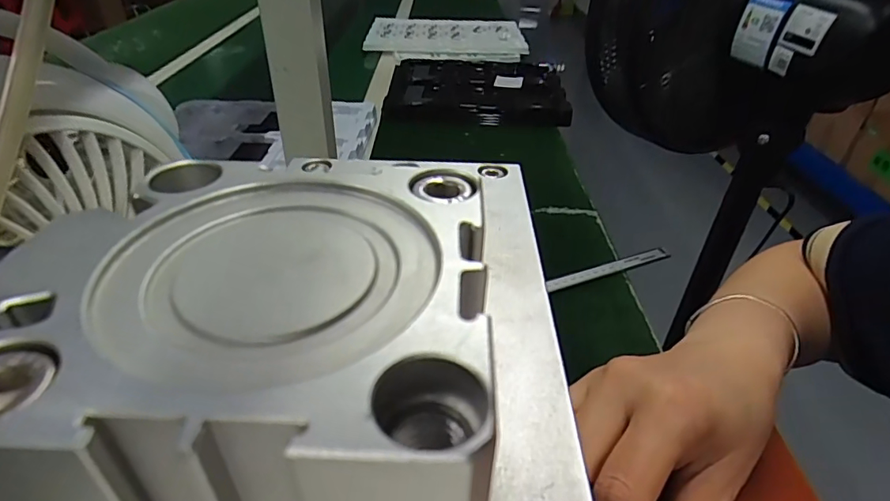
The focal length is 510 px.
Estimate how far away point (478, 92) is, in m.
0.958
